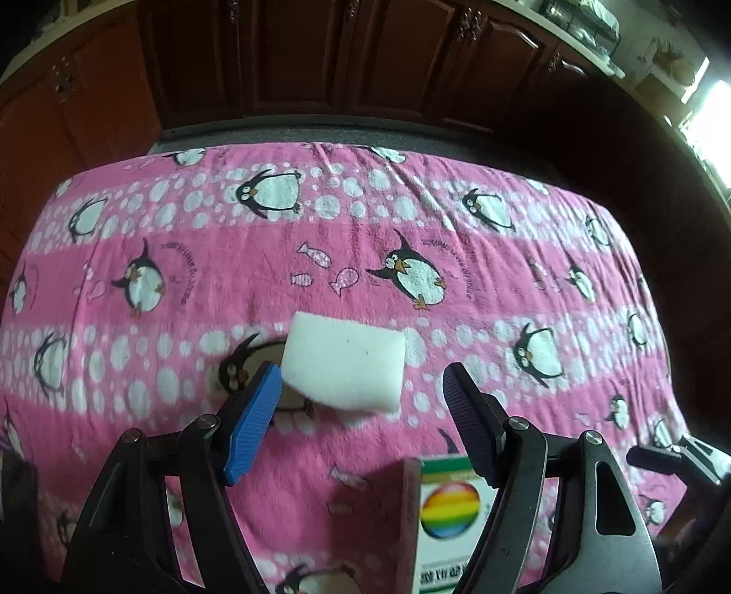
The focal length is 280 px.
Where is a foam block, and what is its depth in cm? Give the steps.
Position in the image: (341, 363)
Endpoints: (283, 353), (402, 375)
Size in the image = √((402 − 283)² + (375 − 353)²) = 121 px
True size ≈ 5.8 cm
Distance from the camera = focal length × true size / size in the image = 280 × 5.8 / 121 = 13.4 cm
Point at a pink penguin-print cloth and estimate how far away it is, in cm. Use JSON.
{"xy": [158, 262], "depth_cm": 16.1}
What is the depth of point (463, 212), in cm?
22.4
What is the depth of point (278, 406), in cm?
14.3
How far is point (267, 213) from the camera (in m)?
0.191
